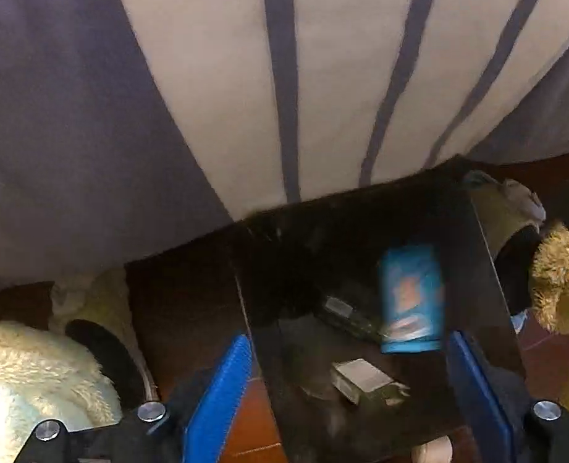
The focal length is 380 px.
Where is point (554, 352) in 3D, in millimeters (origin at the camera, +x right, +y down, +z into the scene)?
(408, 189, 457)

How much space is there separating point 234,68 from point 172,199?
0.103 m

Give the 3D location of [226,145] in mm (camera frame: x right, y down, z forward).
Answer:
(-29, -42, 182)

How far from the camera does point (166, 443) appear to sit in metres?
0.071

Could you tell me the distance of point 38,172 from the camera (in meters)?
0.145

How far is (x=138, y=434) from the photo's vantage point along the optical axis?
0.068m

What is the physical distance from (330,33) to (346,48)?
0.038 ft

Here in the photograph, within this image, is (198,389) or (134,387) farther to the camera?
(134,387)

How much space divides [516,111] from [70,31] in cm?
25.4

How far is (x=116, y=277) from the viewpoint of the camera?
0.464 m

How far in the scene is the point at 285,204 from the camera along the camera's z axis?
0.924 ft

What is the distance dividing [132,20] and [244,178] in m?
0.128

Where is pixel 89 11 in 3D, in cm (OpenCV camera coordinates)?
(-6.4, -6.7, 9.3)

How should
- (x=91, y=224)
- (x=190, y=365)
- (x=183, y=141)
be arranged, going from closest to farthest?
(x=183, y=141) < (x=91, y=224) < (x=190, y=365)

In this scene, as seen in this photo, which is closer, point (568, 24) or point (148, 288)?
point (568, 24)

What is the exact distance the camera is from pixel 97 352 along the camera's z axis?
14.86 inches

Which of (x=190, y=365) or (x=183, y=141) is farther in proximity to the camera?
(x=190, y=365)

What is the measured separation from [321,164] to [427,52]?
3.92 inches

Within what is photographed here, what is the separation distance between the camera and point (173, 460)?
67mm

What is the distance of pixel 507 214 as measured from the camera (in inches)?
17.88

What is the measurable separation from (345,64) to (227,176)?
0.313 feet

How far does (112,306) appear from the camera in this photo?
433mm

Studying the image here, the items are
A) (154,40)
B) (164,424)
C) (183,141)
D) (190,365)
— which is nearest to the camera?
(164,424)
